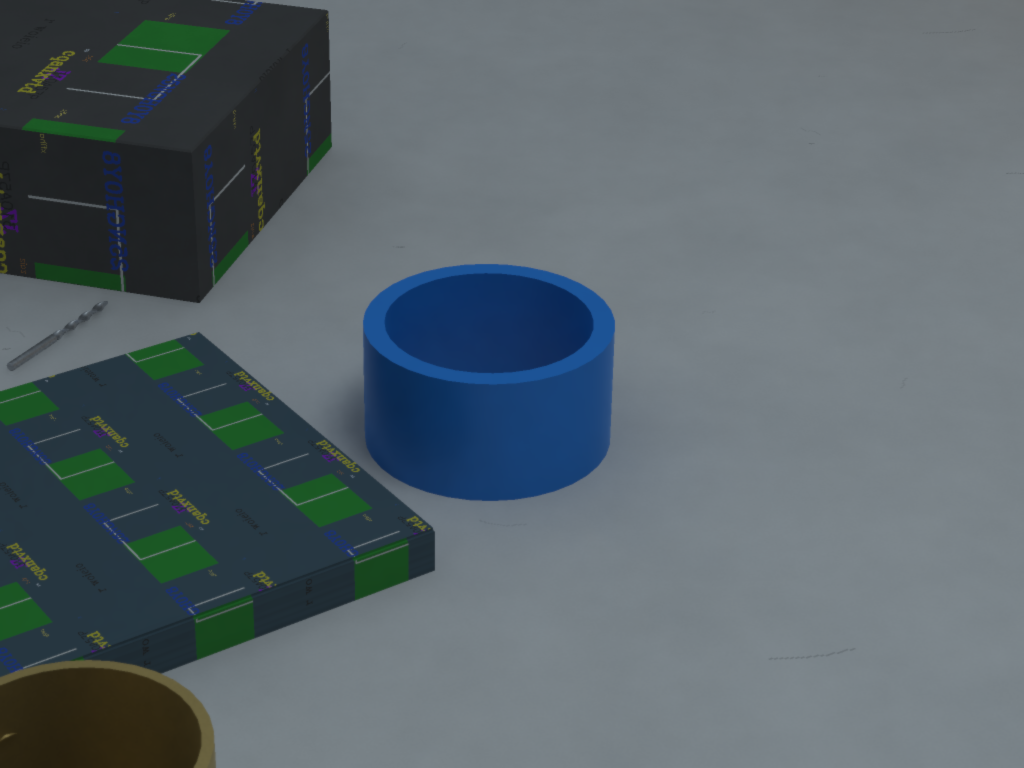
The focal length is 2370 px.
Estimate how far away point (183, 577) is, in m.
0.772
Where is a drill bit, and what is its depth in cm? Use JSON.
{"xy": [53, 337], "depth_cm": 93.8}
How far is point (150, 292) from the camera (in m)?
0.975
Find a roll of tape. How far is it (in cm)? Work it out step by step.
Position in the image: (488, 412)
Opposite edges: (364, 382), (612, 382)
Apparent size = 612 - 364 = 248 px
True size: about 8.9 cm
Depth = focal length * true size / apparent size = 2370 * 8.9 / 248 = 85.1 cm
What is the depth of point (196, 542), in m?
0.790
